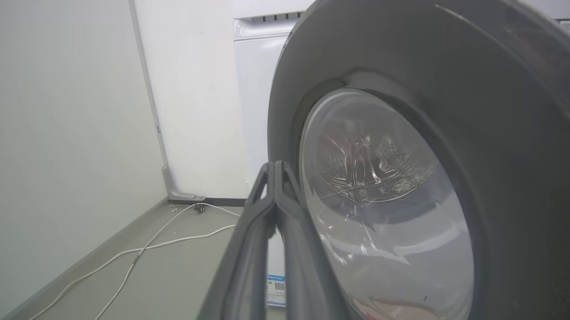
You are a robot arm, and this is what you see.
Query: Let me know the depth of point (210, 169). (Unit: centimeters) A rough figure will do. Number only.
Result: 123
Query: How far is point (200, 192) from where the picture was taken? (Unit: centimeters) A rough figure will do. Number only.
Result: 129
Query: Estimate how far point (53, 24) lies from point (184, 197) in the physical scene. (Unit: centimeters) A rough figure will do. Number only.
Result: 91
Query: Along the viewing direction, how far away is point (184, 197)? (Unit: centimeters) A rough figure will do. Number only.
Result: 129
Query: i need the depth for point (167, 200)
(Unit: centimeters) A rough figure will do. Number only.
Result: 130
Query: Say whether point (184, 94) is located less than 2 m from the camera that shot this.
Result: yes
